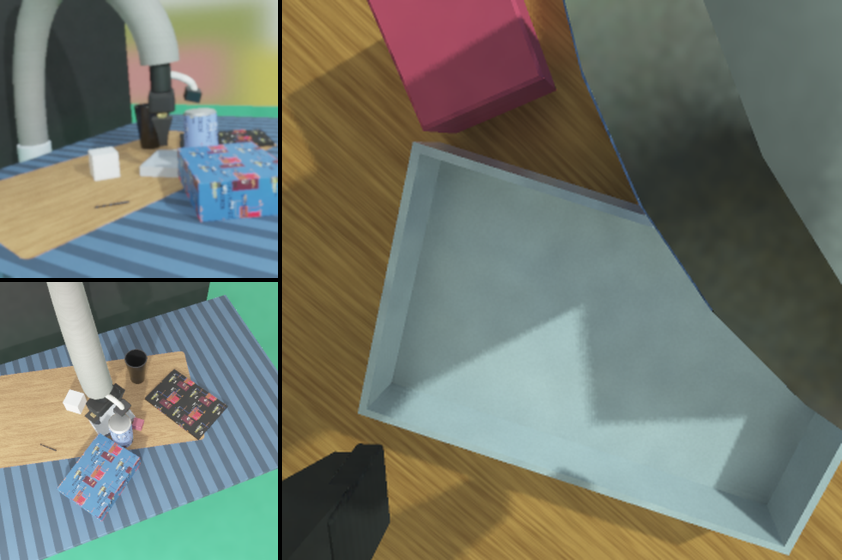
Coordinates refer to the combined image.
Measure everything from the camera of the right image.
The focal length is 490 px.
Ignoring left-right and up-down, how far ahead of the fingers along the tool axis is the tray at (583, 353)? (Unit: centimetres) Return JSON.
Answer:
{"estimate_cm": 6.1}
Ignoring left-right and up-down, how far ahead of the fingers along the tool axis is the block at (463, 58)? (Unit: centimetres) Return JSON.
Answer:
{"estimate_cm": 3.9}
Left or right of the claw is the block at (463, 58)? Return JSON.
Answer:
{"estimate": "left"}
